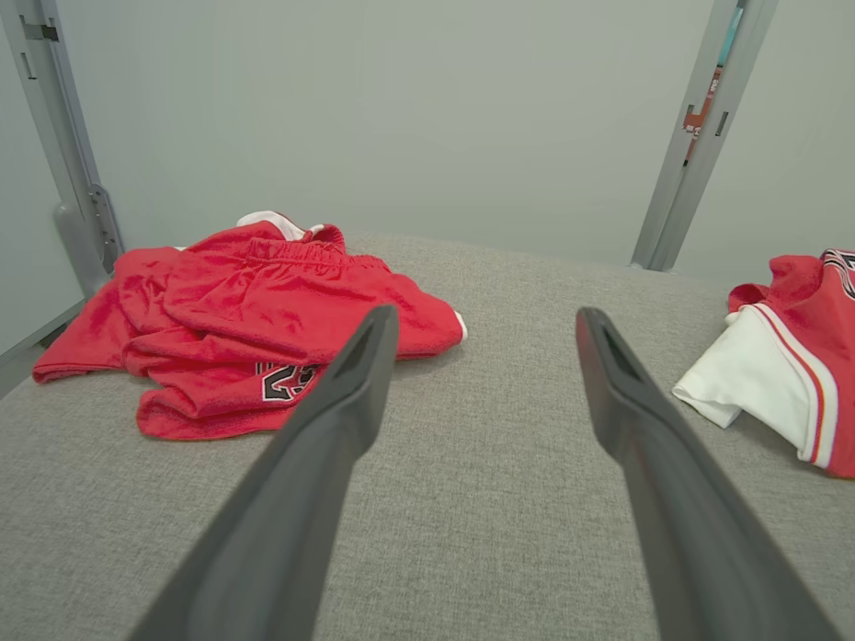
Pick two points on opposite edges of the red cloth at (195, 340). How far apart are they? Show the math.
Actual size ≈ 23.8 cm
Endpoints: (34, 377), (421, 290)
Size in the image = √((421 − 34)² + (377 − 290)²) = 397 px
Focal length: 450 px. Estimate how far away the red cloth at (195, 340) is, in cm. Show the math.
Depth = focal length × actual size / size in the image = 450 × 23.8 / 397 = 27.0 cm
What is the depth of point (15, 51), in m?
0.574
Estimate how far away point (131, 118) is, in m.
0.727
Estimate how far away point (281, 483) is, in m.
0.065
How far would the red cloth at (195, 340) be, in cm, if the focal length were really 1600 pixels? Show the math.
Depth = focal length × actual size / size in the image = 1600 × 23.8 / 397 = 95.9 cm
